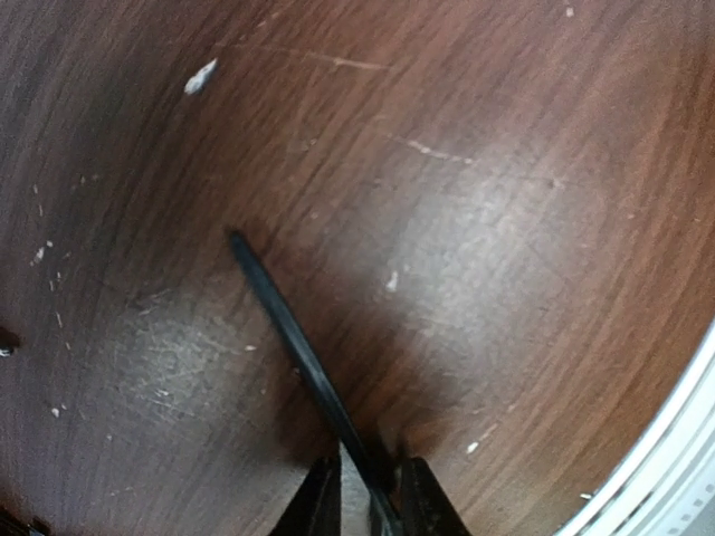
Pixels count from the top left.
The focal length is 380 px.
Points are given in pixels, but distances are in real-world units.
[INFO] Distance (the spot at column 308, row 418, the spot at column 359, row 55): 8.8cm.
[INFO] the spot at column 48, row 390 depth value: 8.2cm.
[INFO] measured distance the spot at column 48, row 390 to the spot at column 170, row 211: 7.1cm.
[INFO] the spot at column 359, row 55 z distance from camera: 7.2cm.
